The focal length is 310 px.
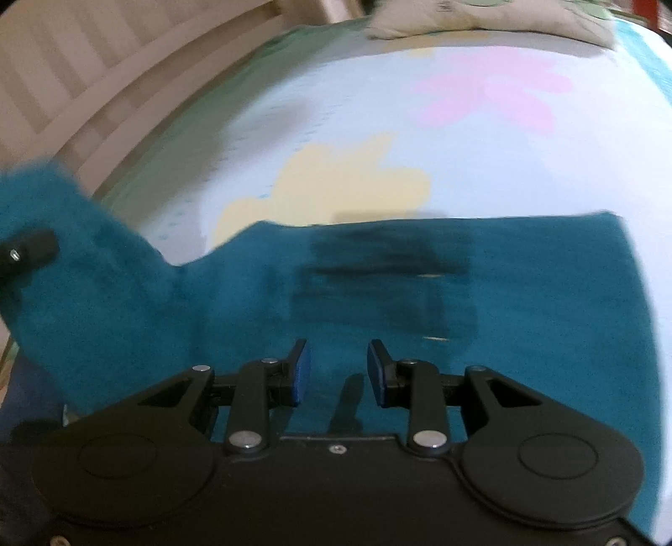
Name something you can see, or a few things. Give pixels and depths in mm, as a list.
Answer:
- flowered bedspread (420,139): 289 mm

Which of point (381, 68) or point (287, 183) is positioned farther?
point (381, 68)

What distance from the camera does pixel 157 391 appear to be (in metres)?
0.072

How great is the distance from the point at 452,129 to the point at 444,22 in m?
0.430

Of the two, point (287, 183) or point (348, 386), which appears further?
point (287, 183)

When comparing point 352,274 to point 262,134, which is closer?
point 352,274

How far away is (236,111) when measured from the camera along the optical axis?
21.88 inches

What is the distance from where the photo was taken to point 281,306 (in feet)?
0.758

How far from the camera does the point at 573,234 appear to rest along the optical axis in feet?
0.579

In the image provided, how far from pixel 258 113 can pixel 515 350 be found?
53.9cm

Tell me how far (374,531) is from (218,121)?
0.697 meters

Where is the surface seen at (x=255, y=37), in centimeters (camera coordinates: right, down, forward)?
(-28.0, -79.0, 76.3)

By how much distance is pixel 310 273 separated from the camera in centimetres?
23.6

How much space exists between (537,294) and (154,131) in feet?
2.874

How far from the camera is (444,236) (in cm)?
21.3

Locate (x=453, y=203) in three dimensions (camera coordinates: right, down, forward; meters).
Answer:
(0.087, -0.062, 0.233)

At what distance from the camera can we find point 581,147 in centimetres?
21.2

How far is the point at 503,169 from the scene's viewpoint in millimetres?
230
